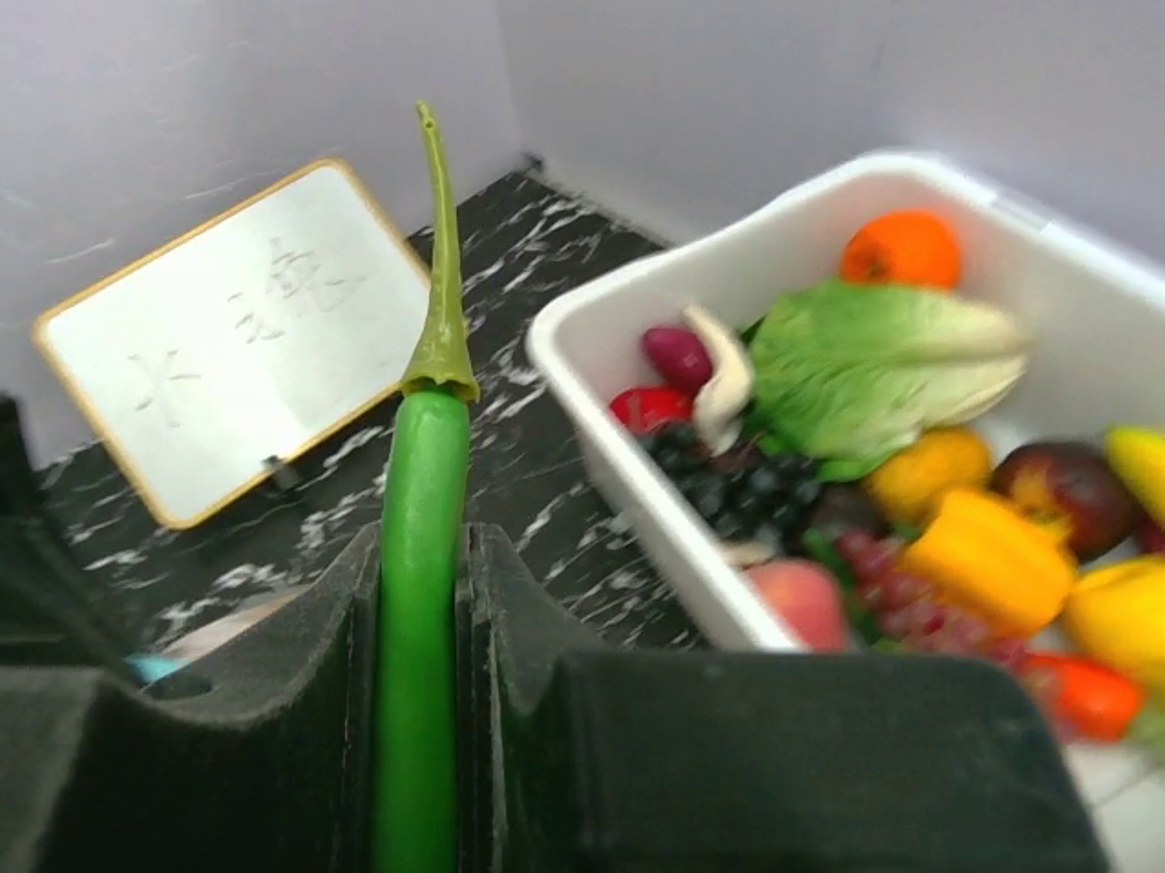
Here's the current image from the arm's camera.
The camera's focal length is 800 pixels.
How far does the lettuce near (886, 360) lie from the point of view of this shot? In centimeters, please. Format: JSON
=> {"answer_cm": 48.9}
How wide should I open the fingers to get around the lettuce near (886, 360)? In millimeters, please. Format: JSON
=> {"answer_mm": 104}
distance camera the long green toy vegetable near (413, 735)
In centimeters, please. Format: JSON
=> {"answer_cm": 10.2}
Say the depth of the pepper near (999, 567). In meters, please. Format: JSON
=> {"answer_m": 0.431}
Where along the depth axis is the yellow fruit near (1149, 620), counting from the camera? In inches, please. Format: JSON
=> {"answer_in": 15.7}
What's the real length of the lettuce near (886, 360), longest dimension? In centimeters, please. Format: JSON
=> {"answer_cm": 15.3}
